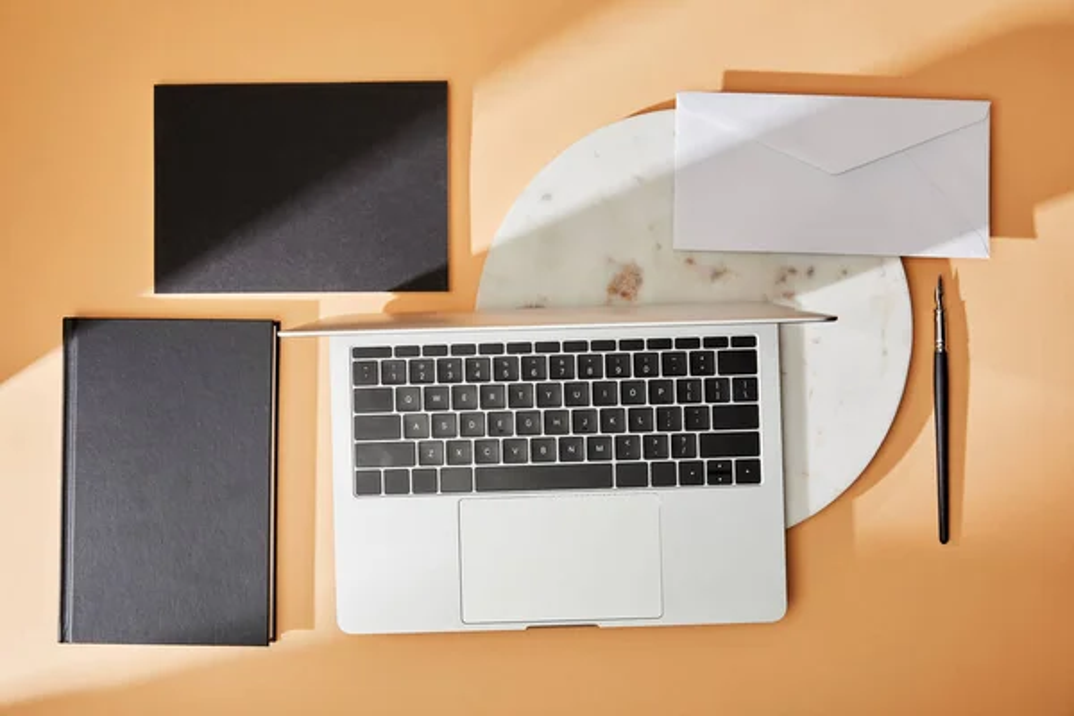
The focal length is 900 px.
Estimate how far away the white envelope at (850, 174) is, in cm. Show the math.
Opposite edges: (674, 170), (989, 178)
Real size ≈ 31.9 cm
Size in the image = √((989 − 674)² + (178 − 170)²) = 315 px
Distance = focal length × real size ÷ size in the image = 900 × 31.9 ÷ 315 = 91.1 cm
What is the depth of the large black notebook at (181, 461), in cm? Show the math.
Opposite edges: (171, 318), (167, 644)
Real size ≈ 33.5 cm
Size in the image = √((171 − 167)² + (644 − 318)²) = 326 px
Distance = focal length × real size ÷ size in the image = 900 × 33.5 ÷ 326 = 92.5 cm
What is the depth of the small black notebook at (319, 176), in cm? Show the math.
Opposite edges: (153, 187), (448, 187)
Real size ≈ 30.5 cm
Size in the image = 448 − 153 = 295 px
Distance = focal length × real size ÷ size in the image = 900 × 30.5 ÷ 295 = 93.1 cm
